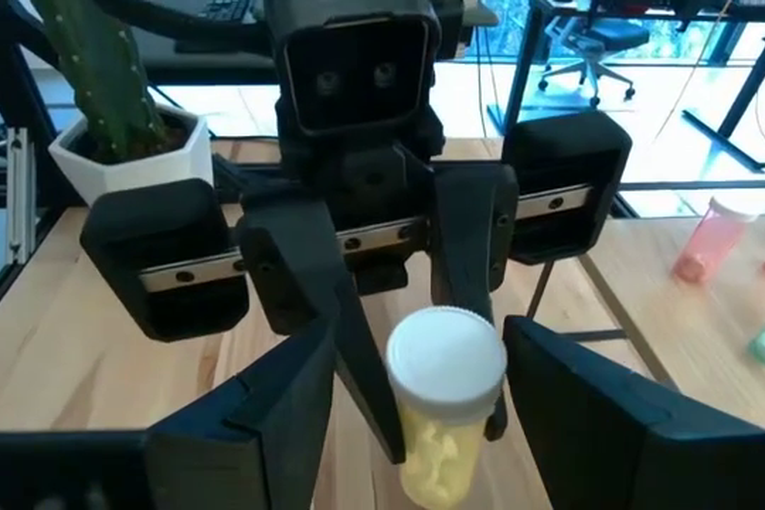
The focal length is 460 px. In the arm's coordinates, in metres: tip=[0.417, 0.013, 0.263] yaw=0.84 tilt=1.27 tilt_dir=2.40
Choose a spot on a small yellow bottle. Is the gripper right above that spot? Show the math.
Small yellow bottle: at (445, 347)
Where the gripper would land: (427, 333)
Offset right in the picture ≈ 0.002 m
Offset up in the picture ≈ -0.009 m
Picture right, in the arm's axes = (cos(yaw), sin(yaw)) = (cos(0.84), sin(0.84)) = (0.667, 0.745)
Picture up, in the arm's axes = (-sin(yaw), cos(yaw)) = (-0.745, 0.667)
Move = offset right · picture right + offset up · picture up = 0.002 · (0.667, 0.745) + (-0.009) · (-0.745, 0.667) = (0.008, -0.005) m
Target = tip + move = (0.417, 0.013) + (0.008, -0.005) = (0.425, 0.008) m
Length of the move = √(0.008² + (-0.005)²) = 0.009 m
Lined up (within 0.02 m)? 0.009 < 0.02, so yes
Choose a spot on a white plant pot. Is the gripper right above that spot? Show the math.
White plant pot: at (186, 163)
Where the gripper would land: (427, 333)
Offset right in the picture ≈ -0.199 m
Offset up in the picture ≈ 0.331 m
Picture right, in the arm's axes = (cos(yaw), sin(yaw)) = (cos(0.84), sin(0.84)) = (0.667, 0.745)
Picture up, in the arm's axes = (-sin(yaw), cos(yaw)) = (-0.745, 0.667)
Move = offset right · picture right + offset up · picture up = -0.199 · (0.667, 0.745) + 0.331 · (-0.745, 0.667) = (-0.379, 0.073) m
Target = tip + move = (0.417, 0.013) + (-0.379, 0.073) = (0.038, 0.086) m
Length of the move = √((-0.379)² + 0.073²) = 0.386 m
Lined up (within 0.02 m)? 0.386 ≥ 0.02, so no
